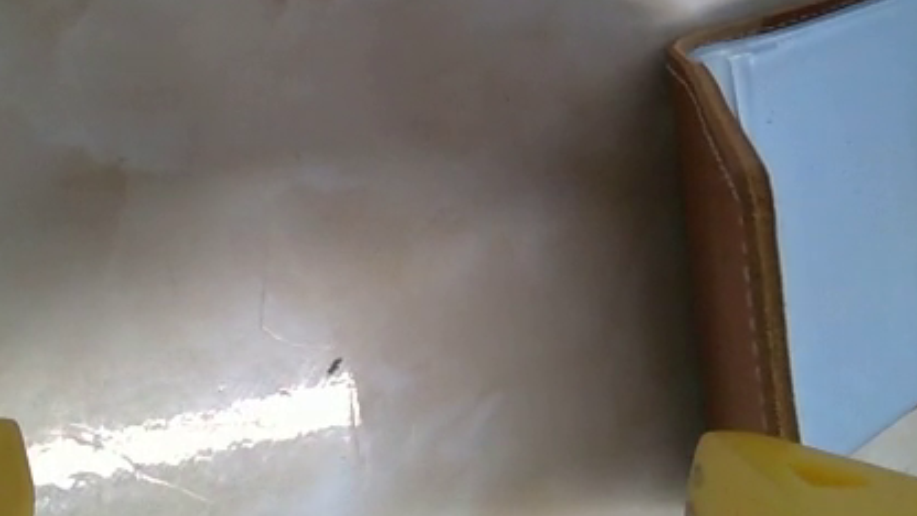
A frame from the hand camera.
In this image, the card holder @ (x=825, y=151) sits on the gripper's right.
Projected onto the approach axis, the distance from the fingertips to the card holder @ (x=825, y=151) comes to 8.5 cm.
